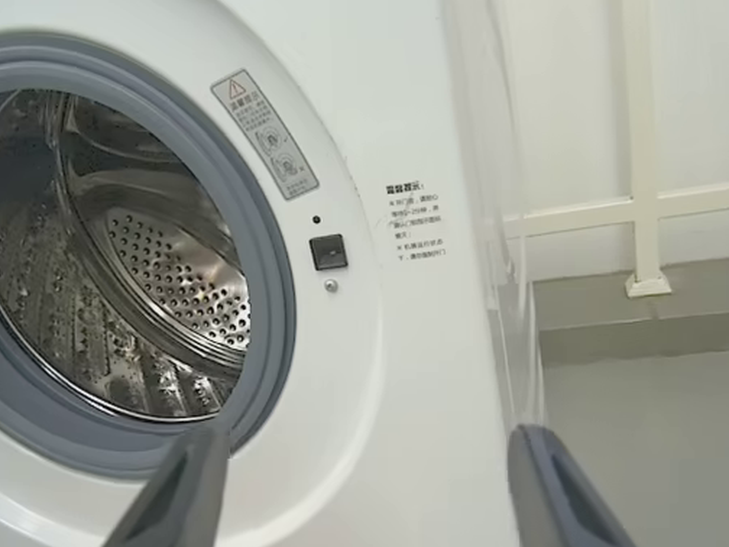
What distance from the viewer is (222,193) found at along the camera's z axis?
0.42 metres

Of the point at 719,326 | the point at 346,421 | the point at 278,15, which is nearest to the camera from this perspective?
the point at 278,15

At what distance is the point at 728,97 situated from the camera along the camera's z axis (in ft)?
3.53

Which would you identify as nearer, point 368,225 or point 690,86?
point 368,225

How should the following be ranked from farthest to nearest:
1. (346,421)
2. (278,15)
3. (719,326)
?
(719,326), (346,421), (278,15)

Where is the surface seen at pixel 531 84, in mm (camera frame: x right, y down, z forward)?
(251, -284, 1105)

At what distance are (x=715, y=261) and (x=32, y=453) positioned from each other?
1099 millimetres

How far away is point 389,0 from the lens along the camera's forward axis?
0.35 metres

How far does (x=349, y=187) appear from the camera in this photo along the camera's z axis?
0.40 meters

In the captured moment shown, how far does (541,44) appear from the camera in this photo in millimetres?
1089

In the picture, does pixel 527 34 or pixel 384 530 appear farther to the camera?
pixel 527 34

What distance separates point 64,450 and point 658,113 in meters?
0.96

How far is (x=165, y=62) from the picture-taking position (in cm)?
40.6

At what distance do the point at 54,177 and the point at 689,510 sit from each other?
770mm

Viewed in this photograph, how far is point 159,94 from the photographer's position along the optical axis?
0.41m

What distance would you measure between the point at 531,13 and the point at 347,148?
31.69 inches

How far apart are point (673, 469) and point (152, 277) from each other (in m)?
0.65

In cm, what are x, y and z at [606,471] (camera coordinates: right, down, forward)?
(29.3, 24.0, 85.5)

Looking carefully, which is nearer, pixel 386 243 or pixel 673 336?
pixel 386 243

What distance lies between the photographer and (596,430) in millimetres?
947

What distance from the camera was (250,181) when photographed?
0.42 m

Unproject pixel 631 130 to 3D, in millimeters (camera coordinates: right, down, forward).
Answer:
(376, -200, 1032)
